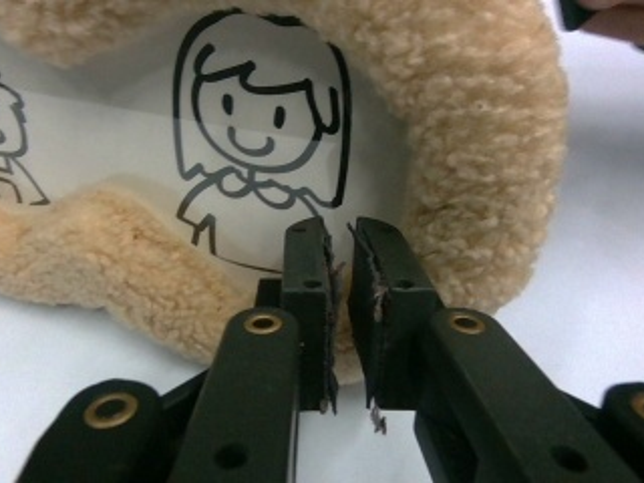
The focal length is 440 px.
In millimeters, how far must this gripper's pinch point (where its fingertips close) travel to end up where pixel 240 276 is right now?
30

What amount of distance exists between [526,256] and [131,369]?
0.118 metres

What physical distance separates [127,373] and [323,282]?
0.296 feet

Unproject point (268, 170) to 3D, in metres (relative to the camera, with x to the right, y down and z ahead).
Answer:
(-0.014, -0.019, 0.114)

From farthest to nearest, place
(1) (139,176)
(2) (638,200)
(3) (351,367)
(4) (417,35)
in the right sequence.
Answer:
(2) (638,200)
(1) (139,176)
(3) (351,367)
(4) (417,35)

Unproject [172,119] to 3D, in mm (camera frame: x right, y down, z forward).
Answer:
(-39, -32, 112)

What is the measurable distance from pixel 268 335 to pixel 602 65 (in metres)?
0.303

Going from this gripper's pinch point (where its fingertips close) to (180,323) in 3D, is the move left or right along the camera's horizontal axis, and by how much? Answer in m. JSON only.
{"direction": "left", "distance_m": 0.046}

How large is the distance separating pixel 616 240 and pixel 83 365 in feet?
0.679

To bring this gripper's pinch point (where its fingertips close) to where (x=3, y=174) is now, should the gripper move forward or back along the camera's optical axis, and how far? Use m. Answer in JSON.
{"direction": "forward", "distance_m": 0.022}

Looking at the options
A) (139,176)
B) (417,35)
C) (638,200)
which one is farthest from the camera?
(638,200)

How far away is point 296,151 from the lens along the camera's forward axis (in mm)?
109

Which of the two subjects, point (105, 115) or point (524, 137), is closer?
point (524, 137)

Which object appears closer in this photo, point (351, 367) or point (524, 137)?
point (524, 137)

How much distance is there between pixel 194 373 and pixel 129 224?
4.9cm

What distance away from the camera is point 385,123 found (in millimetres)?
100

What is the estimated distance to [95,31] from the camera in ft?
0.280

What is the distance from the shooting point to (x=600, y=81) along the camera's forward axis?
0.265 m

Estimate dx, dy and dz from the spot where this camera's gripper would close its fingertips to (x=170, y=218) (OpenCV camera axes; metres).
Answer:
(-0.049, -0.015, 0.015)

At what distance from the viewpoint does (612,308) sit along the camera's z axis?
16.3cm

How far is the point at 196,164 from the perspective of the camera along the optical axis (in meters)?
0.118

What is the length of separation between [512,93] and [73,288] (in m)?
0.129

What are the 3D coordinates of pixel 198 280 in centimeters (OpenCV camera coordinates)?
(-3.7, 1.2, 13.0)

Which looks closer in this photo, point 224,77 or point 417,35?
point 417,35

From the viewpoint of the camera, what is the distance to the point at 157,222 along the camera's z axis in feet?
0.426

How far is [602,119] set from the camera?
0.240 metres

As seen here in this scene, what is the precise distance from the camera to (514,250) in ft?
0.289
